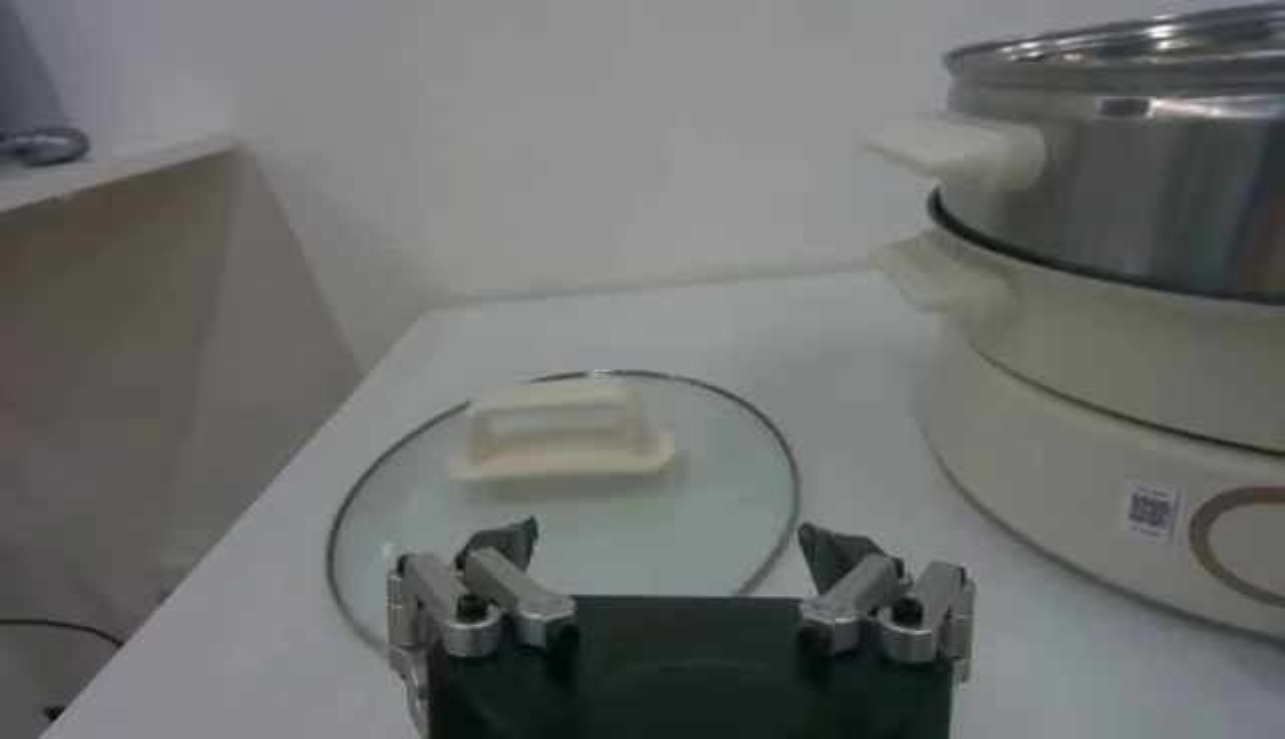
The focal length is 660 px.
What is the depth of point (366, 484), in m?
0.443
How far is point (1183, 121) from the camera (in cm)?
20.5
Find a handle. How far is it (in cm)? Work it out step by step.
Position in the image: (573, 446)
Edge pixels: (464, 433), (649, 424)
Size in pixels = √((649 - 464)² + (433 - 424)²) = 185 px
Physical size ≈ 11.4 cm
Distance from the camera = focal length · physical size / size in pixels = 660 · 11.4 / 185 = 40.7 cm
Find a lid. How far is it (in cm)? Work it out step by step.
Position in the image: (645, 462)
Edge pixels: (331, 530), (794, 464)
Size in pixels = √((794 - 331)² + (530 - 464)²) = 468 px
Physical size ≈ 28.9 cm
Distance from the camera = focal length · physical size / size in pixels = 660 · 28.9 / 468 = 40.8 cm
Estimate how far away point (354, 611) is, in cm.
34.5
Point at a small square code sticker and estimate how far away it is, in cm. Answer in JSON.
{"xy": [1149, 511], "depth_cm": 26.0}
